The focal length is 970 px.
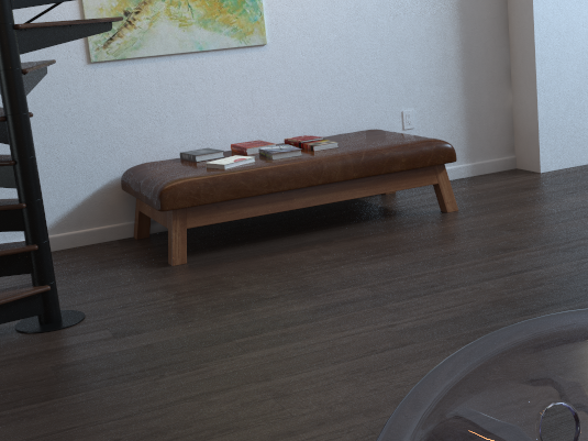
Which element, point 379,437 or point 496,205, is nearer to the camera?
point 379,437

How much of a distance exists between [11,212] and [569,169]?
158 inches

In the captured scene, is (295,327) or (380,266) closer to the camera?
(295,327)

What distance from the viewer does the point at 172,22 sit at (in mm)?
5882

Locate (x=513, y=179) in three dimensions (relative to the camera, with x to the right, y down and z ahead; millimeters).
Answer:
(1502, -278, 6583)

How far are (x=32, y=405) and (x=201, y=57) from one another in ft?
9.97

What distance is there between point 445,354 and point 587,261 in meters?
1.31

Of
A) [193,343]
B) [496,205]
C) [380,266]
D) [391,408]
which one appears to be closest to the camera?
[391,408]

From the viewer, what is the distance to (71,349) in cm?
402

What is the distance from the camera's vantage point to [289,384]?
3.38 meters

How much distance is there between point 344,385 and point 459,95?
3.83 meters

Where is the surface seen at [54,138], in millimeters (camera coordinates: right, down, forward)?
(-1382, -477, 5743)

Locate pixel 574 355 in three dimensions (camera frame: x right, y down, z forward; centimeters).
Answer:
(21, 10, 73)

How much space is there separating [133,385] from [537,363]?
9.71ft

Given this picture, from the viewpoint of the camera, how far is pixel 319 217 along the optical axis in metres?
6.02

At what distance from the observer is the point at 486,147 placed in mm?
6881

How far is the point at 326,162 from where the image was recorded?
544 cm

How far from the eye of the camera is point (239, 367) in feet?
11.8

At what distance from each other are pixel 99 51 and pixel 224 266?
1.60 meters

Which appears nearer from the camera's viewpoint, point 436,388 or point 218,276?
point 436,388

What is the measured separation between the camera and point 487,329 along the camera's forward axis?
12.2ft

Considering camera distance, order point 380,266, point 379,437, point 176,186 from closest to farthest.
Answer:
1. point 379,437
2. point 380,266
3. point 176,186

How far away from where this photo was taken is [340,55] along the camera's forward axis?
6.34 metres
